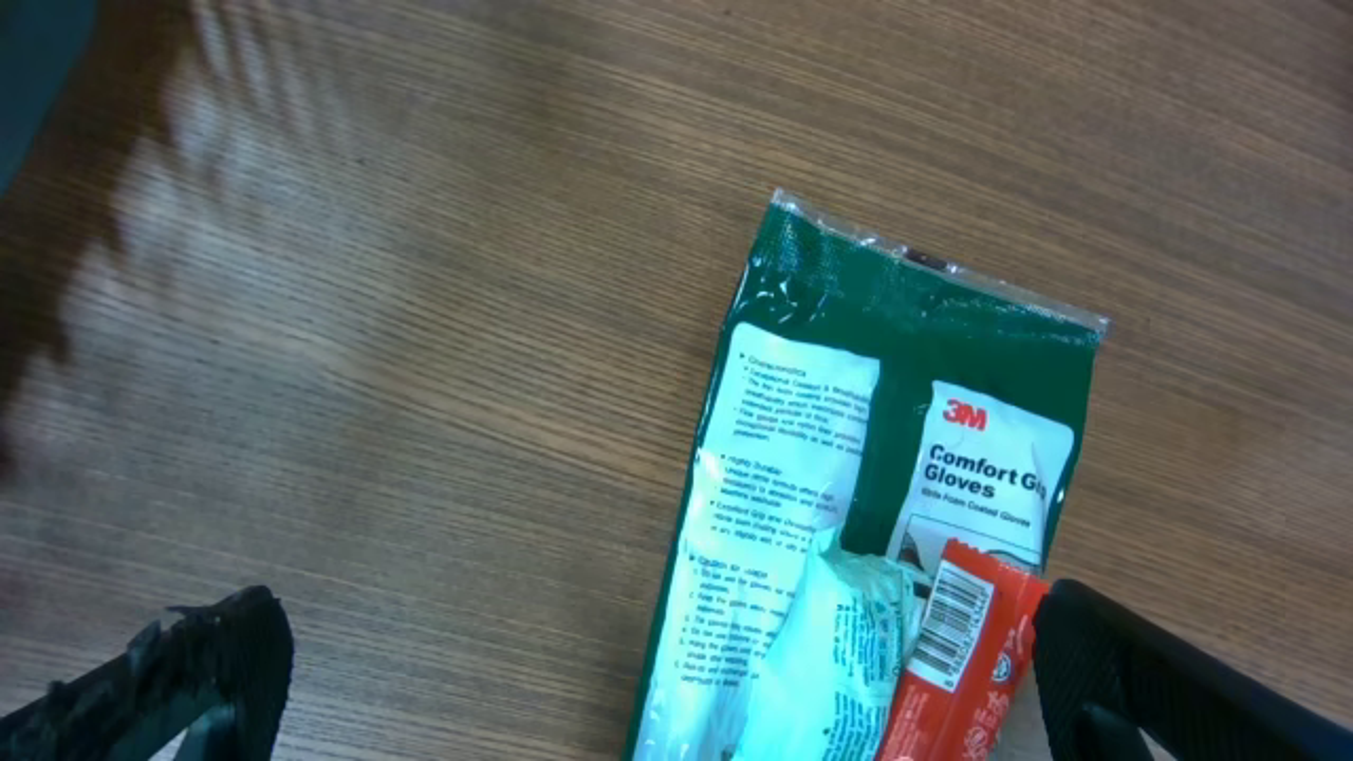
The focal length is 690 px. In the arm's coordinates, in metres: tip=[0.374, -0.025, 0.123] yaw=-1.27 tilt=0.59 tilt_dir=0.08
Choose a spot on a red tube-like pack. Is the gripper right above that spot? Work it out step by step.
Red tube-like pack: at (975, 645)
Where the gripper would land: (613, 530)
Offset right in the image ~ 0.096 m
Offset up in the image ~ -0.027 m
Image right, in the arm's axes = (cos(yaw), sin(yaw)) = (cos(-1.27), sin(-1.27)) = (0.296, -0.955)
Image up, in the arm's axes = (-sin(yaw), cos(yaw)) = (0.955, 0.296)
Move = offset right * image right + offset up * image up = 0.096 * (0.296, -0.955) + (-0.027) * (0.955, 0.296) = (0.003, -0.100) m
New position = tip + move = (0.374, -0.025) + (0.003, -0.100) = (0.377, -0.125) m
Length of the move = sqrt(0.003**2 + (-0.100)**2) = 0.100 m
Lined up (within 0.02 m)? 0.100 >= 0.02, so no
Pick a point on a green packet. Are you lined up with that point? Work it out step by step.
Green packet: at (891, 430)
Where the gripper would land: (613, 530)
Offset right in the image ~ 0.090 m
Offset up in the image ~ 0.034 m
Image right, in the arm's axes = (cos(yaw), sin(yaw)) = (cos(-1.27), sin(-1.27)) = (0.296, -0.955)
Image up, in the arm's axes = (-sin(yaw), cos(yaw)) = (0.955, 0.296)
Move = offset right * image right + offset up * image up = 0.090 * (0.296, -0.955) + 0.034 * (0.955, 0.296) = (0.059, -0.076) m
New position = tip + move = (0.374, -0.025) + (0.059, -0.076) = (0.433, -0.101) m
Length of the move = sqrt(0.059**2 + (-0.076)**2) = 0.096 m
Lined up (within 0.02 m)? 0.096 >= 0.02, so no
